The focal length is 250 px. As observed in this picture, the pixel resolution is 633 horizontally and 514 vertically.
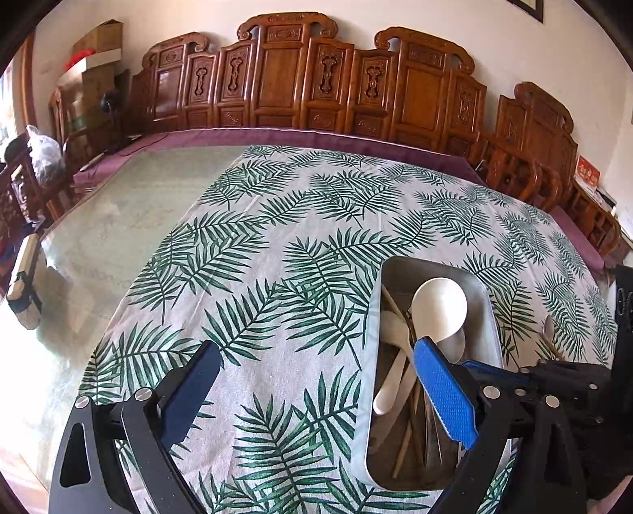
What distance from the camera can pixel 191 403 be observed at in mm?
74

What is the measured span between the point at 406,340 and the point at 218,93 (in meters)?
1.423

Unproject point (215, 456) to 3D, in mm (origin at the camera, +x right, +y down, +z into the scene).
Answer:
(-80, 155, 136)

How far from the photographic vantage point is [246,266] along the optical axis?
0.287 m

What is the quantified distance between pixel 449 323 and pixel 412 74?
1229mm

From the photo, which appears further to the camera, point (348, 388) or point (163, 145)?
point (163, 145)

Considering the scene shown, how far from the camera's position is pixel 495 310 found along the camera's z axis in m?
0.263

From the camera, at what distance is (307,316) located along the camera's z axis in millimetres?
244

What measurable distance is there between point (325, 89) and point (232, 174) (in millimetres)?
872

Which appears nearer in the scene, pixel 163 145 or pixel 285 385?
pixel 285 385

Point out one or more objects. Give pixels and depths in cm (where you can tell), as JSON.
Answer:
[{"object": "big white spoon", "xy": [438, 310], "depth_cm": 21.2}, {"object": "small wooden box", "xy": [24, 280]}, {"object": "metal tray", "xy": [491, 317], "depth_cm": 19.3}]

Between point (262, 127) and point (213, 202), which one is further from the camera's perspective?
point (262, 127)

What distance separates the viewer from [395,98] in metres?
0.982

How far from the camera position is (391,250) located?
1.073 ft

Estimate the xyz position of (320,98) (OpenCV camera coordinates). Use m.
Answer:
(0.017, -0.772, 1.035)

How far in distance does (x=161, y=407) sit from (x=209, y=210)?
35.5 cm

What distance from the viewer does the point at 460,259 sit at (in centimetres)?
32.8

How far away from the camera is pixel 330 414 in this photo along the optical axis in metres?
0.175
